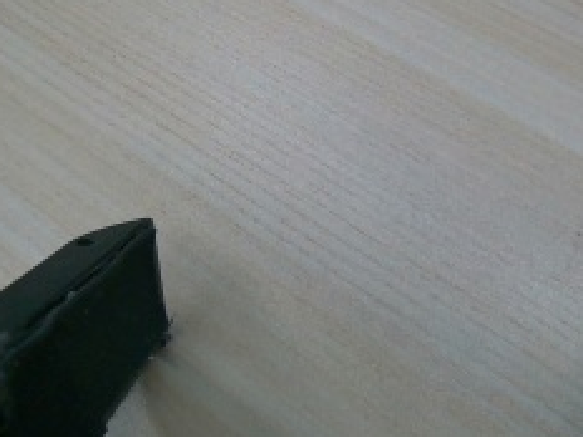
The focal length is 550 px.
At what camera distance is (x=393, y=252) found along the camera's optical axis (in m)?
0.106

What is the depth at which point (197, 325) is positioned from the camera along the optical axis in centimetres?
10.7

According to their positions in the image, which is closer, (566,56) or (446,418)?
(446,418)

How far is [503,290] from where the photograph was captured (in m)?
0.100

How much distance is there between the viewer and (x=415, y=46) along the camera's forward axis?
12.6cm

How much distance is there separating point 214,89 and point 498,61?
6.6 cm

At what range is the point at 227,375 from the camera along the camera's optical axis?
102mm

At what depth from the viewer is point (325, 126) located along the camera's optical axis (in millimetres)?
120

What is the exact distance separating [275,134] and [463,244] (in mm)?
47

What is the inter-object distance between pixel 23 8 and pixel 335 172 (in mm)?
92

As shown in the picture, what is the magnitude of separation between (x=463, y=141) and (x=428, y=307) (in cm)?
3.8

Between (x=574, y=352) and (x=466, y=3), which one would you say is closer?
(x=574, y=352)

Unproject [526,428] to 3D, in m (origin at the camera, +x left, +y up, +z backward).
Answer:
(-0.041, -0.036, -0.090)

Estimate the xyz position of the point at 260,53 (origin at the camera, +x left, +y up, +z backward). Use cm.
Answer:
(0.7, 3.9, -13.1)

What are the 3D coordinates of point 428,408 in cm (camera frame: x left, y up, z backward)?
(-2.4, -3.3, -9.4)

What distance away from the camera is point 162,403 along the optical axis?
10.2 centimetres

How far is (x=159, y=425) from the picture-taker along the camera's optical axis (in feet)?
0.331

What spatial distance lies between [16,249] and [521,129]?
0.352 ft

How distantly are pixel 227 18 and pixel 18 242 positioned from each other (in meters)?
0.068

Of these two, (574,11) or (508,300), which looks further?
(574,11)

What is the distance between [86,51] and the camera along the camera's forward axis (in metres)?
0.137
